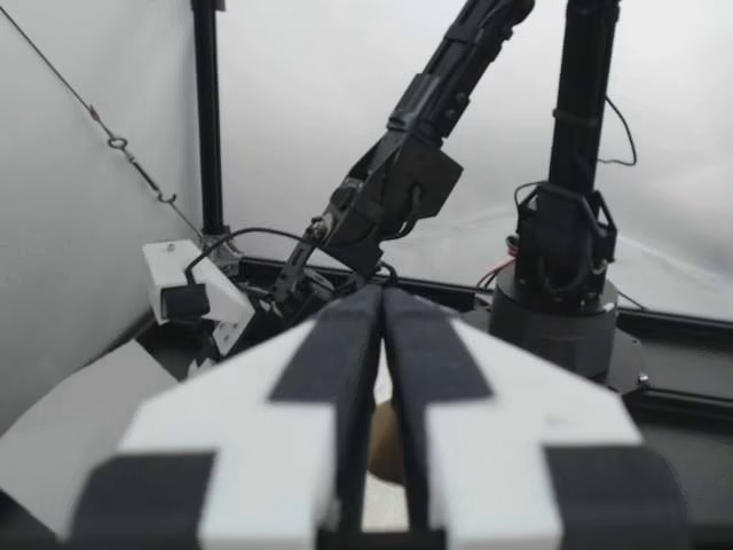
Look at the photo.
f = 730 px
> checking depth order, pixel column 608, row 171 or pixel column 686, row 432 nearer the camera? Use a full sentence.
When pixel column 608, row 171 and pixel column 686, row 432 are compared by distance to the camera, the closer is pixel column 686, row 432.
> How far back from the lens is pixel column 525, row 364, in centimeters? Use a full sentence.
By my estimate, pixel column 525, row 364 is 8 centimetres from the camera.
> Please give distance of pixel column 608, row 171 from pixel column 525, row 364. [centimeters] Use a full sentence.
A straight line from pixel column 608, row 171 to pixel column 525, row 364 would be 80 centimetres long.
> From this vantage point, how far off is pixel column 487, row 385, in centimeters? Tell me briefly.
The depth of pixel column 487, row 385 is 8 centimetres.
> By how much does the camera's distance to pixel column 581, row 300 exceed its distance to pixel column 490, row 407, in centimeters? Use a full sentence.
Pixel column 581, row 300 sits deeper in the scene than pixel column 490, row 407, by 56 centimetres.
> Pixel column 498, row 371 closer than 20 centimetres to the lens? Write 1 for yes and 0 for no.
1
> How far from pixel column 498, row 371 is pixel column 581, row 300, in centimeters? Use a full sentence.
Taking depth into account, pixel column 581, row 300 and pixel column 498, row 371 are 58 centimetres apart.
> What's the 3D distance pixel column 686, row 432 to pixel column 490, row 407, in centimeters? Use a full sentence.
As the crow flies, pixel column 686, row 432 to pixel column 490, row 407 is 62 centimetres.
